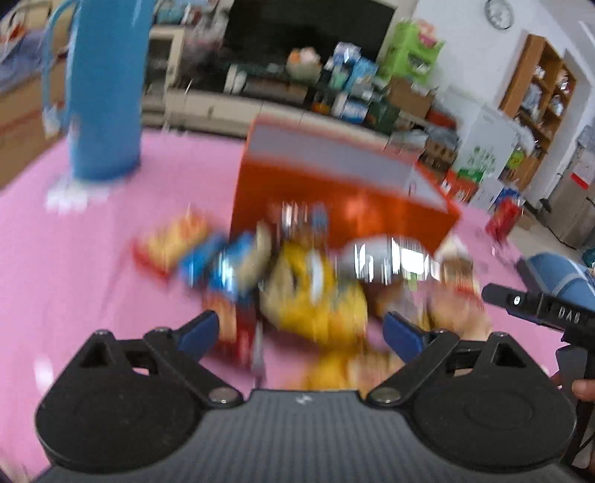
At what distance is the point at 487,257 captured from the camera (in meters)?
0.487

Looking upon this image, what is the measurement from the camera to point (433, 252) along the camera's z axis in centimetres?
36.6

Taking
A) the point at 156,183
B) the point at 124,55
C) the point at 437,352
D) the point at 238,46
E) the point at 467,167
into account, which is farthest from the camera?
the point at 467,167

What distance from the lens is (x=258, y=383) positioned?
0.642 ft

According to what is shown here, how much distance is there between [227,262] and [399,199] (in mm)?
199

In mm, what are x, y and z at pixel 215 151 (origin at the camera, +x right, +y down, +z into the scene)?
(-169, -179, 475)

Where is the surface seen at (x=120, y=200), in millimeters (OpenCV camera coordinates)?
(-246, -62, 303)

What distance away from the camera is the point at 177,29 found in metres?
1.087

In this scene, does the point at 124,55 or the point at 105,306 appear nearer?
the point at 105,306

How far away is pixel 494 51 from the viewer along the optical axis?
1.587 meters

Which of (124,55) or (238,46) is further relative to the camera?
(238,46)

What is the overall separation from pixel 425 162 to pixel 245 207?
1.748m

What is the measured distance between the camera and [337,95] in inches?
58.75

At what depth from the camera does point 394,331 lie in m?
0.121

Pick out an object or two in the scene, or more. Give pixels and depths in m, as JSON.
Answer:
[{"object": "open orange box", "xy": [346, 207], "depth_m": 0.302}, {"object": "silver packet", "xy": [387, 261], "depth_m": 0.237}, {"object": "yellow bag", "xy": [316, 293], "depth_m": 0.226}, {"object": "tall blue thermos", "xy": [105, 89], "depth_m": 0.242}, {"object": "red-and-yellow packet", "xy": [170, 241], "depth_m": 0.251}]

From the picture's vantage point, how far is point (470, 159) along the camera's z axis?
171.2 centimetres

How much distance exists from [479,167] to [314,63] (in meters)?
1.426

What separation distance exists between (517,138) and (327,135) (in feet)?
7.077
